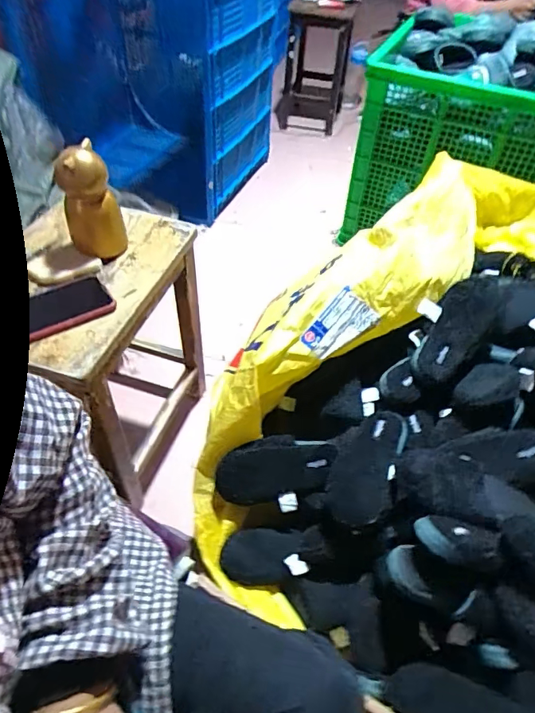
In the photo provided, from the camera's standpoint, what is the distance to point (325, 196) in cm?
174.2

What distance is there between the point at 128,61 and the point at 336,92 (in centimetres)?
98.0

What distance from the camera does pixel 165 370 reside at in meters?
1.095

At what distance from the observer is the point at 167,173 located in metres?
1.834

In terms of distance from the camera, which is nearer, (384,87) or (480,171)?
(480,171)

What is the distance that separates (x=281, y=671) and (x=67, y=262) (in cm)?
58.4

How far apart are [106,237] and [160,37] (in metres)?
1.764

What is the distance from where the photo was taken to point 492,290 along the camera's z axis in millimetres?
887

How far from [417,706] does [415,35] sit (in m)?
1.595

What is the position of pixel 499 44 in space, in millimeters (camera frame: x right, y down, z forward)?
(646, -869, 1297)

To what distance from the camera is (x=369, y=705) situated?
19.37 inches

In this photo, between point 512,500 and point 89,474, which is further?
point 512,500

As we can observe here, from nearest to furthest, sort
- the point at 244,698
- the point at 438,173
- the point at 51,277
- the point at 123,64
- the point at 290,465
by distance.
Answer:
the point at 244,698
the point at 51,277
the point at 290,465
the point at 438,173
the point at 123,64

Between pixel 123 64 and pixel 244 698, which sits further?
pixel 123 64

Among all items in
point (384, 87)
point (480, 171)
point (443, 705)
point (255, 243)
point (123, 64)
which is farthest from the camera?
point (123, 64)

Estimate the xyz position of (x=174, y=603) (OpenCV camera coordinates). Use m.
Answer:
(-0.090, 0.239, 0.451)

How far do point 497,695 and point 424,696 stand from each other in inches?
3.28

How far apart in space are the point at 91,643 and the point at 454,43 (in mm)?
1613

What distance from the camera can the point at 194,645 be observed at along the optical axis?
40.9 centimetres

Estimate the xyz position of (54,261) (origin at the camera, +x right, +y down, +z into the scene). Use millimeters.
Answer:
(-313, -140, 685)

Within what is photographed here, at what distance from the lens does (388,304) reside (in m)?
0.833

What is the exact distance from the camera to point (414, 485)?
2.257 ft

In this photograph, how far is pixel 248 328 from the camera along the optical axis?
159.0 centimetres
